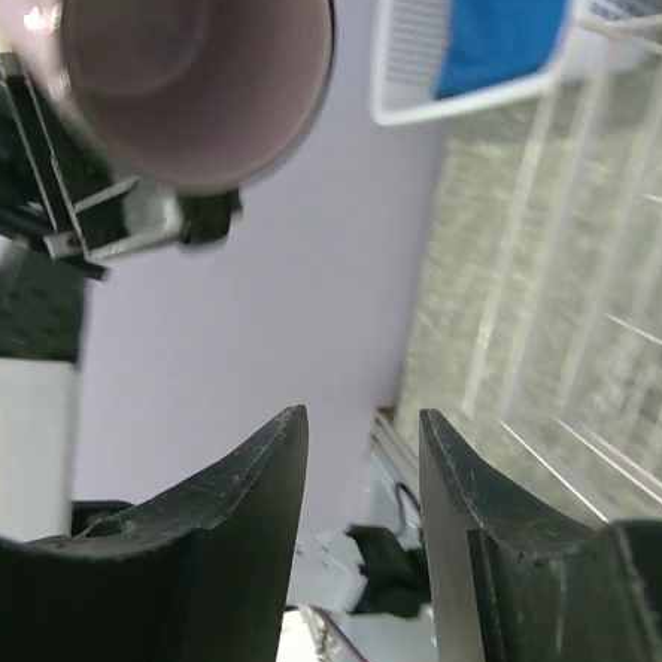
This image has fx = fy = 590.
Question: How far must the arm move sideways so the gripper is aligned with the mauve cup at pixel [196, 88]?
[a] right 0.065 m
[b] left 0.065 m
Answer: [b] left 0.065 m

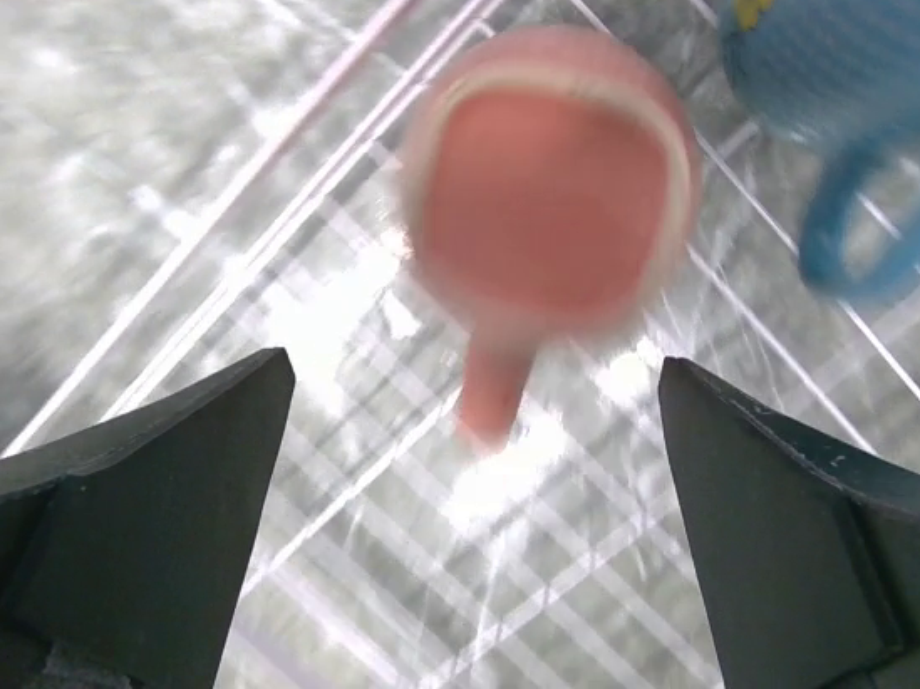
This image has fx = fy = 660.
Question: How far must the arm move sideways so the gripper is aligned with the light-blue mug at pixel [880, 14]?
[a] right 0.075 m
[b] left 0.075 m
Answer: [a] right 0.075 m

